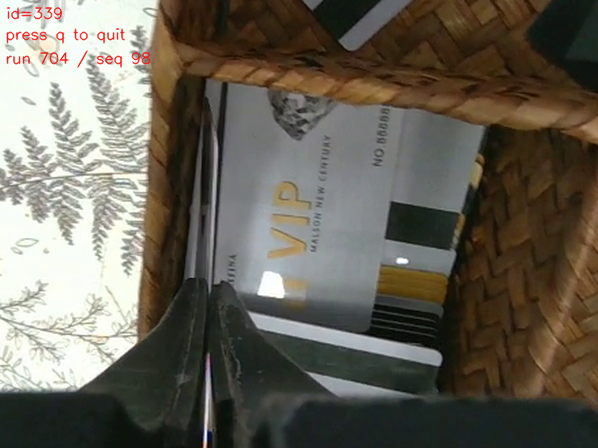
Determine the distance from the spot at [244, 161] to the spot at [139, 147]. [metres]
0.046 m

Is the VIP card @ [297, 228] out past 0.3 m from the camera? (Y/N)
N

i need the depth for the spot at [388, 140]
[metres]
0.185 m

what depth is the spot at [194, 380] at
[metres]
0.083 m

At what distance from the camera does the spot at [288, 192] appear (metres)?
0.189 m

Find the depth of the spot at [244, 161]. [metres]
0.187 m

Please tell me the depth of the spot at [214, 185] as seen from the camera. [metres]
0.183 m

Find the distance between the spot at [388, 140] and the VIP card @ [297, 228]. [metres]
0.039 m

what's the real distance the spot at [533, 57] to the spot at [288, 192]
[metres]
0.086 m

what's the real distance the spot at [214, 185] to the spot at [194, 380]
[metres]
0.106 m

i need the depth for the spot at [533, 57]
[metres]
0.192 m

